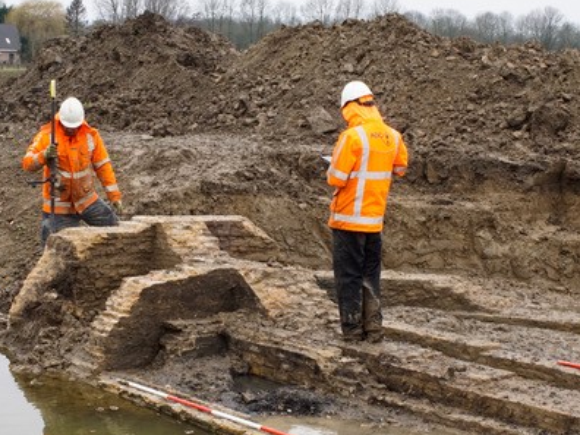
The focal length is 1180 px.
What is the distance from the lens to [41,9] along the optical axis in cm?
6435

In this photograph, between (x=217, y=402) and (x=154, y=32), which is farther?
(x=154, y=32)

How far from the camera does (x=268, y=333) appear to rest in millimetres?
10372

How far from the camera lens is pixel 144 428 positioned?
9030 millimetres

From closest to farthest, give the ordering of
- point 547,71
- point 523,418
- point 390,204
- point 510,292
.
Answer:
point 523,418
point 510,292
point 390,204
point 547,71

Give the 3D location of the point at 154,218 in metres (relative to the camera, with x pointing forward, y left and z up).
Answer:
(11.69, 1.34, -0.01)

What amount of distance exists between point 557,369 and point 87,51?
1655 cm

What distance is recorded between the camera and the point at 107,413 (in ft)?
31.0

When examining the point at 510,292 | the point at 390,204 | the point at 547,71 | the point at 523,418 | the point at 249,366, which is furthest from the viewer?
the point at 547,71

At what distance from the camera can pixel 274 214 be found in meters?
15.4

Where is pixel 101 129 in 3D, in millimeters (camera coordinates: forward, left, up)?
(20299, 3238, 1513)

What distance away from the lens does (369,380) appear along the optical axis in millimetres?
9494

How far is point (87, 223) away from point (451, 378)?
5.13 meters

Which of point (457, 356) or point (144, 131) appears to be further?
point (144, 131)

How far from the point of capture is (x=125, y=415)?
9.40 meters

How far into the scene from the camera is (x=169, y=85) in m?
21.5

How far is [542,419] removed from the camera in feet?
27.5

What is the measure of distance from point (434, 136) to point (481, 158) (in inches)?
45.5

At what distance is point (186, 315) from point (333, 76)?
975 centimetres

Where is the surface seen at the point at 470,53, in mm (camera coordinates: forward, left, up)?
(19794, -2992, 2716)

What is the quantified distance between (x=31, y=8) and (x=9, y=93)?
41764mm

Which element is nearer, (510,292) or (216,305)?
(216,305)

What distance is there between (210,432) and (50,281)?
3.06 m
